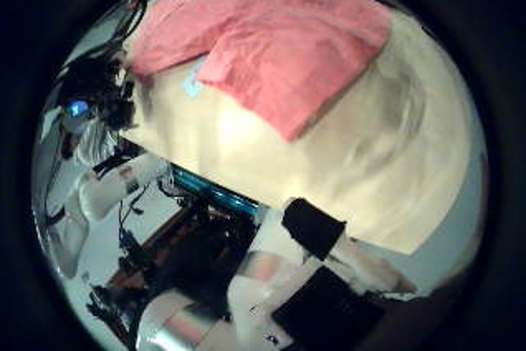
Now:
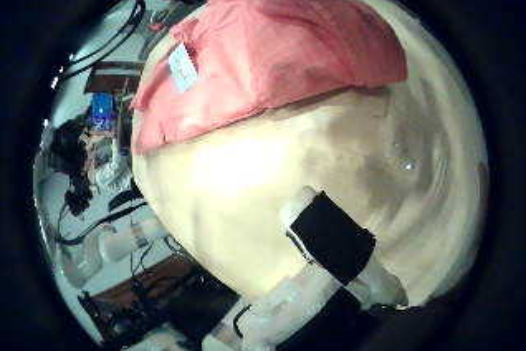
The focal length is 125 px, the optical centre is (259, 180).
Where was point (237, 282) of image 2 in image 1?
[267, 176]
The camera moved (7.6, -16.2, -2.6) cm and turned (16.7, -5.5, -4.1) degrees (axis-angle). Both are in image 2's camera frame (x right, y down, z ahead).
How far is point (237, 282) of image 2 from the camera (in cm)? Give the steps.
Match in image 1: (267, 176)
Lens distortion: too large to triangulate
Depth ≈ 21.4 cm
